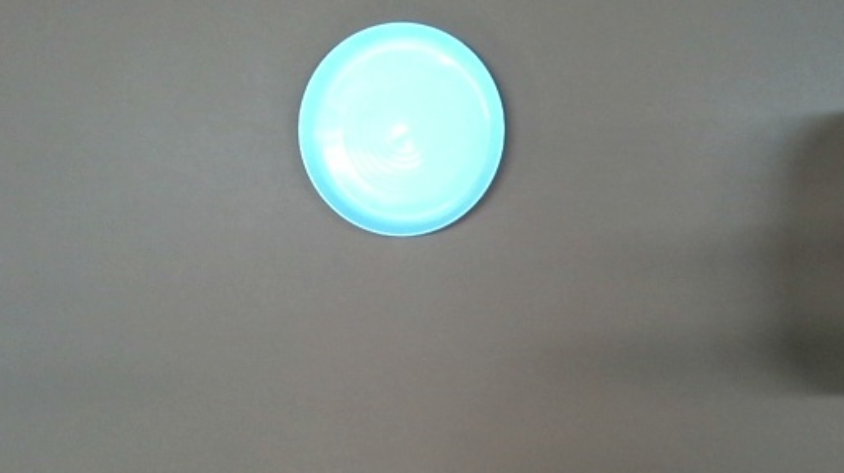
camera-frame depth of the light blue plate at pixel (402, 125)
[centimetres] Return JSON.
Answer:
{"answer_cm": 57.5}
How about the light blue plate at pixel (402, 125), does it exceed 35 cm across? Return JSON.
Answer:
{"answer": false}
